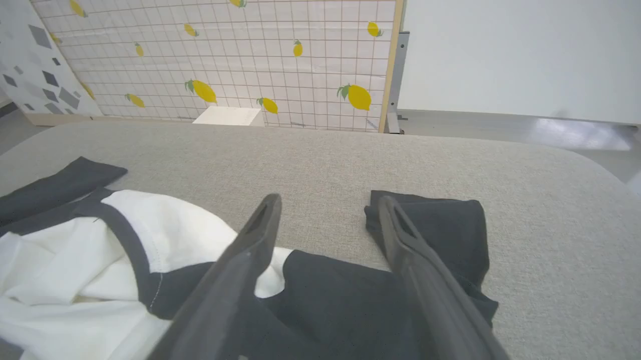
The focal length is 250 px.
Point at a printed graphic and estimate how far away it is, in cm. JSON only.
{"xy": [352, 91], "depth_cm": 79.4}
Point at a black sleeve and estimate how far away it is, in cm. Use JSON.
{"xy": [85, 175], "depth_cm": 31.3}
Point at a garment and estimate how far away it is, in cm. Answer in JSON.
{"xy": [448, 220], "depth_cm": 22.7}
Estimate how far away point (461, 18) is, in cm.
74.8
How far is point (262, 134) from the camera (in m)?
0.39
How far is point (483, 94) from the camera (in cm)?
89.2
